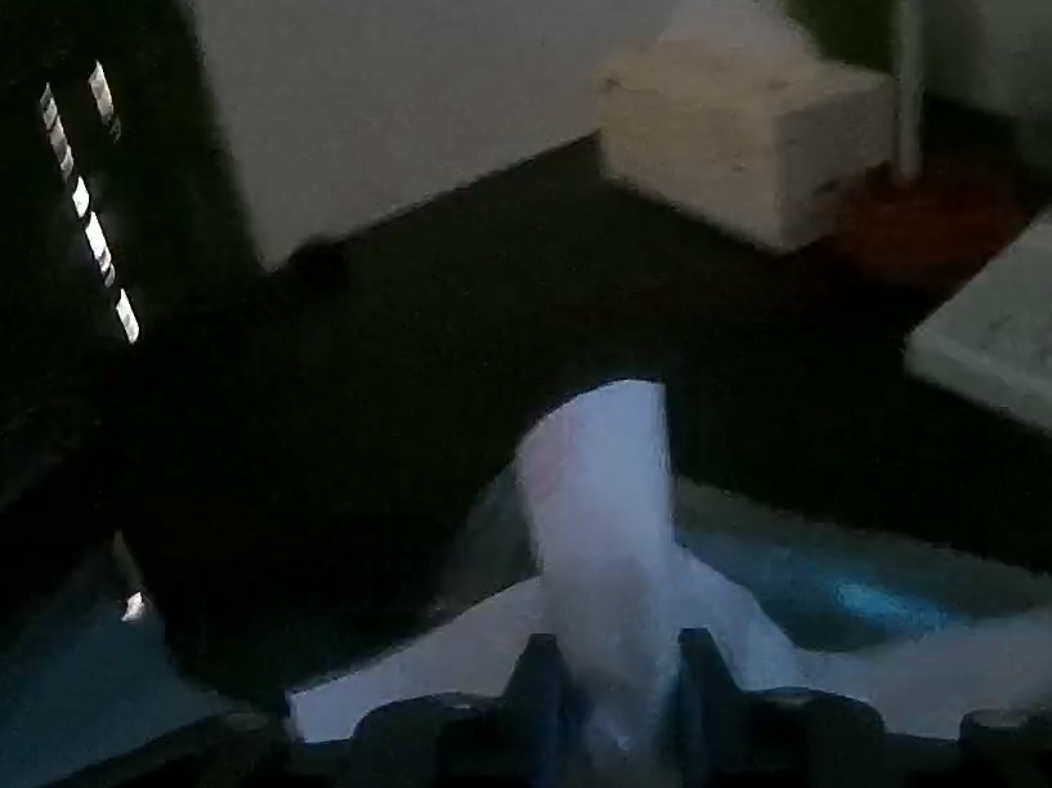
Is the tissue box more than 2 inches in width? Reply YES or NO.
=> YES.
